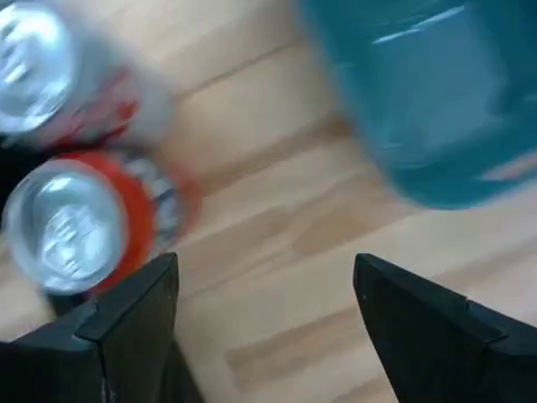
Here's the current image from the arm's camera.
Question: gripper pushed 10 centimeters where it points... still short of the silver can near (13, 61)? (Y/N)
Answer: N

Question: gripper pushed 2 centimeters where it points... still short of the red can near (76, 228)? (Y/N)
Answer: Y

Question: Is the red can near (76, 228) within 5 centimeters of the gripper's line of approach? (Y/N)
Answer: N

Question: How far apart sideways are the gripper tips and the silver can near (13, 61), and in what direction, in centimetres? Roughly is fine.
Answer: 9 left

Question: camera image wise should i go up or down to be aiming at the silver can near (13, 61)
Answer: up

